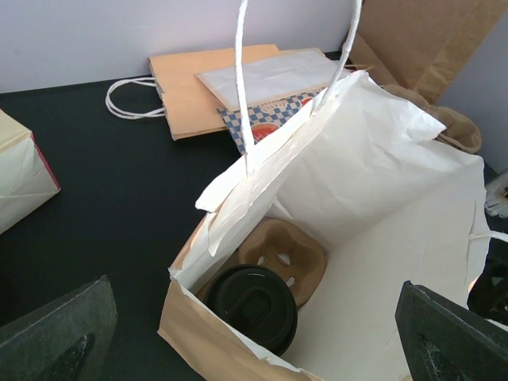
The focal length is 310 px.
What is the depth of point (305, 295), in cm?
38.0
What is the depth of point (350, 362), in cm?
23.2
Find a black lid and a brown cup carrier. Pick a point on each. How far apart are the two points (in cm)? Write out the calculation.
Black lid: pixel (249, 297), depth ~ 27.5 cm
Brown cup carrier: pixel (278, 246), depth ~ 42.7 cm
Difference in the image plane ~ 4.1 cm
Depth difference = 42.7 - 27.5 = 15.2 cm
Total distance = sqrt(difference in the image plane**2 + depth difference**2) = sqrt(4.1**2 + 15.2**2) = 15.7 cm
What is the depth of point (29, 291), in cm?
35.2
